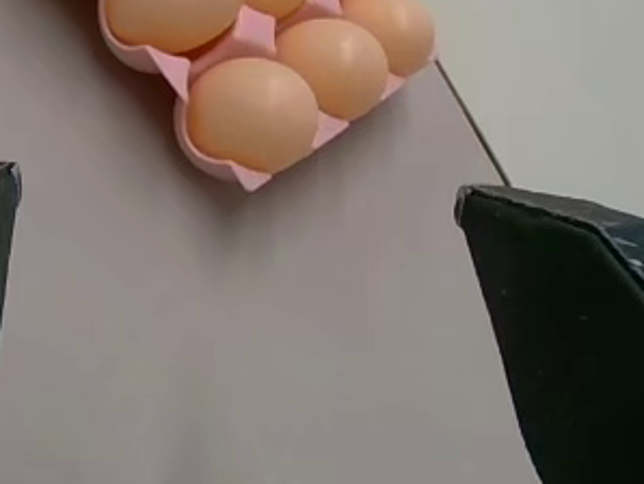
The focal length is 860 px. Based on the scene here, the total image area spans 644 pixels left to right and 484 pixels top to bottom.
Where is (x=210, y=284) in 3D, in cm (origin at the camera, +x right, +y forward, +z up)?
(-3.4, 25.8, -1.2)

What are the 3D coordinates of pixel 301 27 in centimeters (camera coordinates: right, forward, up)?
(-0.7, 29.9, 7.6)

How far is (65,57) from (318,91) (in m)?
0.086

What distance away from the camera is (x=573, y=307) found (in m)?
0.083

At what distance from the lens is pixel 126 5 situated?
257 mm

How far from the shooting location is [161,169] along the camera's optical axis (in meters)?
0.272

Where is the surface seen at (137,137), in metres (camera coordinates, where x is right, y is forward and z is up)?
(-0.060, 0.273, 0.034)

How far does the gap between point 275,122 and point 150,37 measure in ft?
0.157

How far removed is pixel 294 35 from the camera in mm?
296

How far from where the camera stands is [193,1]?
0.853 feet

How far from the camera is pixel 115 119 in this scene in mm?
271

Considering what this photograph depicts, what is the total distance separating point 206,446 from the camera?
0.228 metres

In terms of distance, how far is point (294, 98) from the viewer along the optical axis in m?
0.266

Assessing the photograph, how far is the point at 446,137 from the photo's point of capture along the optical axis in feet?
1.211
